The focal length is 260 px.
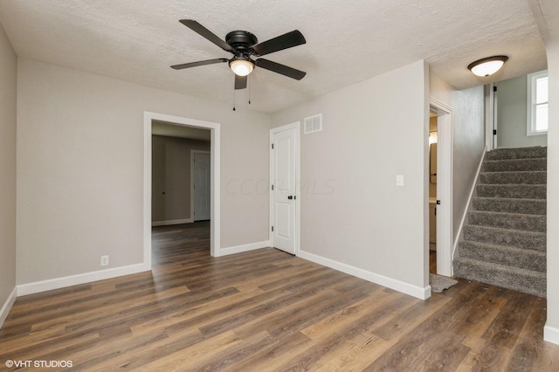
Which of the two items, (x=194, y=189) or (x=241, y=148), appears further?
(x=194, y=189)

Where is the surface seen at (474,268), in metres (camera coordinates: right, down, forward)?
(2.42, 1.02, 3.24)

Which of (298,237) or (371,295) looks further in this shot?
(298,237)

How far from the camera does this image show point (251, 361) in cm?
181

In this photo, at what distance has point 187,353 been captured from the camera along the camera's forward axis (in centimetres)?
189

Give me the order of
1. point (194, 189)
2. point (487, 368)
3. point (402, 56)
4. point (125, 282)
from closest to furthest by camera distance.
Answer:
1. point (487, 368)
2. point (402, 56)
3. point (125, 282)
4. point (194, 189)

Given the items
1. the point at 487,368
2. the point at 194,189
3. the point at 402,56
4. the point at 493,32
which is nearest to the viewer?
the point at 487,368

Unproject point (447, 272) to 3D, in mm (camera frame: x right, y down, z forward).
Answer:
(2167, 1120, 3369)

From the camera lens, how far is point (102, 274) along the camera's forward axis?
325 cm

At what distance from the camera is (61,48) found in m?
2.59

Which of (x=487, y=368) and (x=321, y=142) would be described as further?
(x=321, y=142)

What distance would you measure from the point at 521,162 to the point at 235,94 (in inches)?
181

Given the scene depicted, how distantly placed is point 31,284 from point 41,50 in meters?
2.46

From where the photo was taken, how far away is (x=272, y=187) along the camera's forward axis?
493 centimetres

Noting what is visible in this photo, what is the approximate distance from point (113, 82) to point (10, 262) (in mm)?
2259

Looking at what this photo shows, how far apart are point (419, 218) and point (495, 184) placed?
224 cm

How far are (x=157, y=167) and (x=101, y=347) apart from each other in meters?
6.34

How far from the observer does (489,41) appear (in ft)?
7.79

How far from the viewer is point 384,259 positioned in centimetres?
314

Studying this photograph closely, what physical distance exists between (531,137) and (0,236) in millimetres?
7921

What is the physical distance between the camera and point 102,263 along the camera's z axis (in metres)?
3.26

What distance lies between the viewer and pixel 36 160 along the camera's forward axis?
286 centimetres

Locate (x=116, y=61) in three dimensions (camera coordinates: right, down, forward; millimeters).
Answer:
(-1779, -1359, 2855)
